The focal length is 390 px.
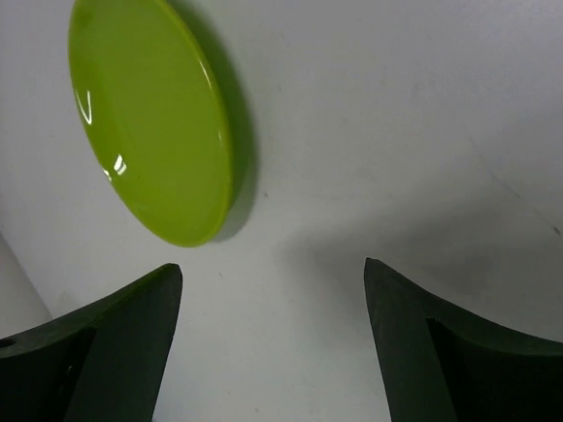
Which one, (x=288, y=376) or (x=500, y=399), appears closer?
(x=500, y=399)

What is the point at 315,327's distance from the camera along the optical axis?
0.21 meters

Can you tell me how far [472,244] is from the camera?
0.431ft

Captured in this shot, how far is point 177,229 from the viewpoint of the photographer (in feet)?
0.83

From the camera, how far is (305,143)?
0.538 feet

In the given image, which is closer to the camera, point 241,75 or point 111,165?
point 241,75

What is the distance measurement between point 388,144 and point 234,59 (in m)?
0.08

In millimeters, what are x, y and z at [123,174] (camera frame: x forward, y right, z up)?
(272, -111, 26)

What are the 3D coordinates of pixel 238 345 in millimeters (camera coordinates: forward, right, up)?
(280, -32, -99)

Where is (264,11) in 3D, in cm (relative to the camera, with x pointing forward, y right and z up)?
(15.2, -0.7, 7.9)

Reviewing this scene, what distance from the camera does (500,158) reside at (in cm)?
11.5

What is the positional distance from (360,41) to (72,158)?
0.32 m

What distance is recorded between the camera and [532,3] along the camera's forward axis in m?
0.10

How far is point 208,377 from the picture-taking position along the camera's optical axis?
34.6 cm

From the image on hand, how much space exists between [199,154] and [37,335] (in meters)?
0.14

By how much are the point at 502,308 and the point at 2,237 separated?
101.2cm

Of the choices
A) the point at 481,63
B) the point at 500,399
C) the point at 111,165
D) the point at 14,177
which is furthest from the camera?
the point at 14,177

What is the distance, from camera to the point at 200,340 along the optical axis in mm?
323

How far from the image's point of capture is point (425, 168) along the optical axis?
0.434 ft

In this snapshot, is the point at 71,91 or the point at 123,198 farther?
the point at 71,91

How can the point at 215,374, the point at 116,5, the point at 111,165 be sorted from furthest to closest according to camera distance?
the point at 215,374 > the point at 111,165 > the point at 116,5

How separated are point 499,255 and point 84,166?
33.2 centimetres

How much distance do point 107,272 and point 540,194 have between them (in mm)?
417
